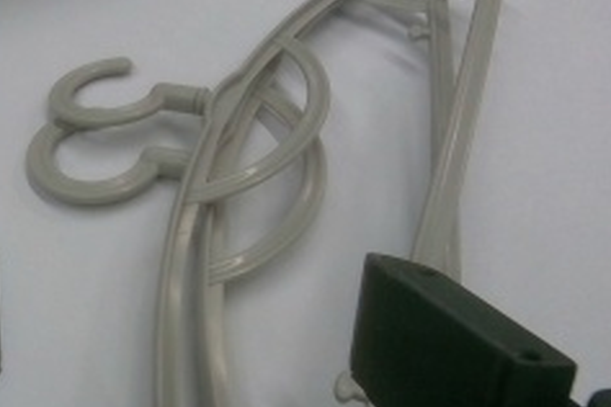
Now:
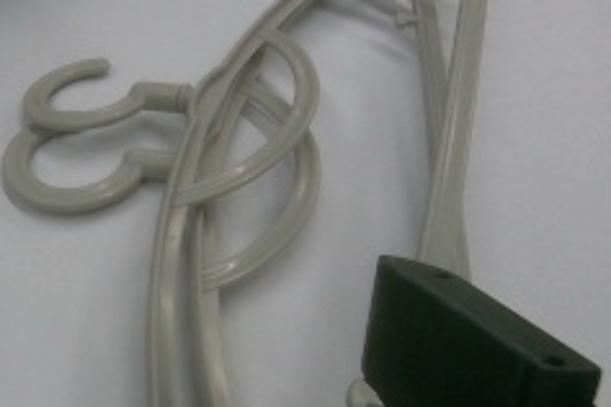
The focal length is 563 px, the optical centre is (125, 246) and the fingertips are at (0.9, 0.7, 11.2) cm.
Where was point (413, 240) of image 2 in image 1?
[409, 241]
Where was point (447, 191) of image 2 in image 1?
[444, 196]
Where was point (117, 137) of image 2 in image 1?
[136, 135]
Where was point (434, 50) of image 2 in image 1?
[444, 63]
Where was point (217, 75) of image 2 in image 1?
[234, 80]
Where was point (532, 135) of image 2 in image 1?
[533, 147]
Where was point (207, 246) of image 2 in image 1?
[215, 241]
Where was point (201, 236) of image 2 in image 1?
[210, 232]
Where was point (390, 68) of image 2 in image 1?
[401, 78]
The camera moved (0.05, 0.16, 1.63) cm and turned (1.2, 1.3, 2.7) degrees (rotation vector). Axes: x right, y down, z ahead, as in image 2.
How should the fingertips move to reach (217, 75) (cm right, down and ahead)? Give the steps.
Same point in image 1: (234, 80)
Lens distortion: small
With the camera's turn undone = (234, 80) rotated by (-1.2, -1.3, -2.7) degrees = (213, 89)
Shift in y = 89 - 75 = 14 px
Pixels from centre = 89 - 246 = -157 px
Depth = (focal length * move down - pixels from centre * move ahead) / shift = (563 * 0.16 - (-157) * 1.63) / 14 = (90.08 - (-255.91)) / 14 = 345.99 / 14 = 24.7 cm
Right of the camera = (x - centre x) * depth / focal length = (217 - 125) * 24.7 / 563 = 4.0 cm
Down from the camera = (y - centre y) * depth / focal length = (75 - 246) * 24.7 / 563 = -7.5 cm
Offset = (right, down, depth) - fingertips = (4.0, -7.5, 24.7) - (0.9, 0.7, 11.2) = (3.1, -8.2, 13.5) cm
Is that point where the fingertips would close? no
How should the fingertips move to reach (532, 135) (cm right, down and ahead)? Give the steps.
Same point in image 1: (533, 147)
Lens distortion: small
With the camera's turn undone = (533, 147) rotated by (-1.2, -1.3, -2.7) degrees = (508, 142)
Shift in x = 508 - 532 = -24 px
Pixels from centre = 508 - 125 = 383 px
Depth = (focal length * move right - pixels from centre * move ahead) / shift = (563 * 0.05 - 383 * 1.63) / (-24) = (28.15 - 624.29) / (-24) = -596.14 / (-24) = 24.8 cm
Right of the camera ≈ 18.1 cm
Down from the camera ≈ -5.0 cm
Offset = (right, down, depth) - fingertips = (18.1, -5.0, 24.8) - (0.9, 0.7, 11.2) = (17.2, -5.7, 13.6) cm
Is that point where the fingertips would close? no
